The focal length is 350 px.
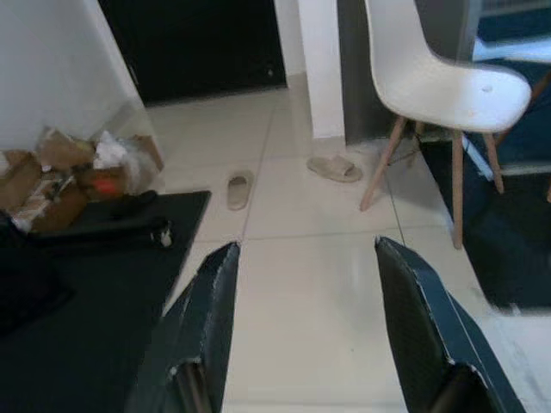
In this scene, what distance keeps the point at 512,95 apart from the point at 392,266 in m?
1.046

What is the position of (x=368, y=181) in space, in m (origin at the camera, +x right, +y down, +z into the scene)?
(0.324, -0.087, 1.293)

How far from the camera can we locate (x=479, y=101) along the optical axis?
920 millimetres

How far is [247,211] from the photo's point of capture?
1288mm

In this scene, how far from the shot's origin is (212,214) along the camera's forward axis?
1308mm

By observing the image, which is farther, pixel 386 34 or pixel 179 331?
pixel 386 34

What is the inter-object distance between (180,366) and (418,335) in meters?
0.051

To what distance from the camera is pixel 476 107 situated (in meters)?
0.904

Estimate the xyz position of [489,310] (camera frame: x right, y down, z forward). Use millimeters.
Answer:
(510, 256, 857)

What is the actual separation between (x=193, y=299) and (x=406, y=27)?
1.136 meters

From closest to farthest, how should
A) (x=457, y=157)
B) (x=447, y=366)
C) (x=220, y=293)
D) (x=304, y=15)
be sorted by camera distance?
(x=447, y=366) → (x=220, y=293) → (x=457, y=157) → (x=304, y=15)

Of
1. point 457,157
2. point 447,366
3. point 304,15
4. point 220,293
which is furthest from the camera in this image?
point 304,15

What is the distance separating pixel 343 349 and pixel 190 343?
854 millimetres

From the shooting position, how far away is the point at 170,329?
73 millimetres

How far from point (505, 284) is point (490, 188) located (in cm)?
39.0

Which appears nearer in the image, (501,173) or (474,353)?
(474,353)

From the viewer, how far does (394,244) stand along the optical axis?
10.0 cm

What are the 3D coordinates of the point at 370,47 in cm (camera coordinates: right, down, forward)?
(23.3, -40.9, 90.9)

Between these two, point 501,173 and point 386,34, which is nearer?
point 386,34

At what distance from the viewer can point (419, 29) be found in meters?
1.053

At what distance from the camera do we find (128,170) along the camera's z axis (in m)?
1.406

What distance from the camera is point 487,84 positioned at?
97.9 cm

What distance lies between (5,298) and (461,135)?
133.3 cm
